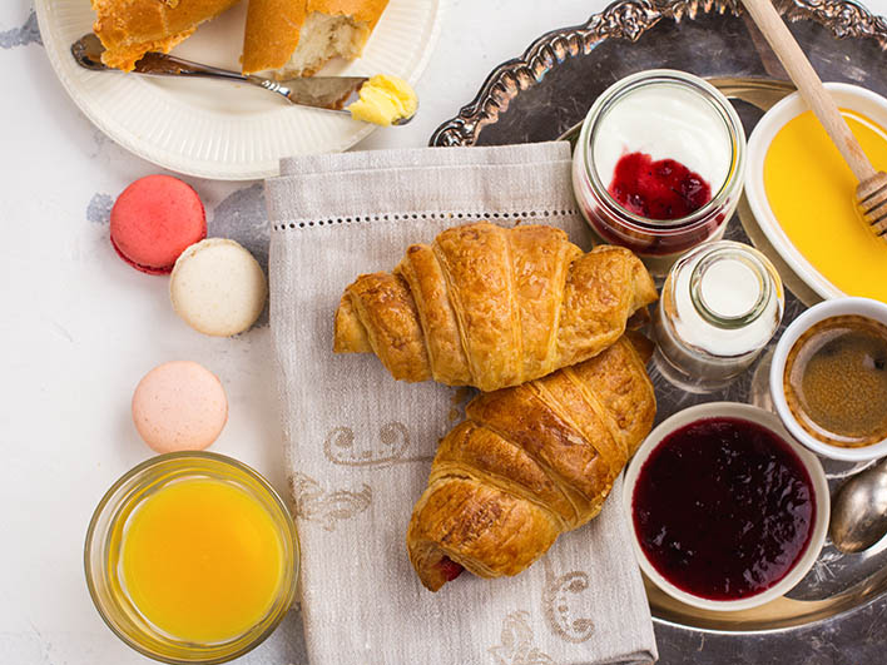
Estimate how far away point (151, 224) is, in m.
0.598
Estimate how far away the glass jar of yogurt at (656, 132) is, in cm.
56.5
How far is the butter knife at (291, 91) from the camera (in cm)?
60.7
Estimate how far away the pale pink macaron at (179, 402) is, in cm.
59.4
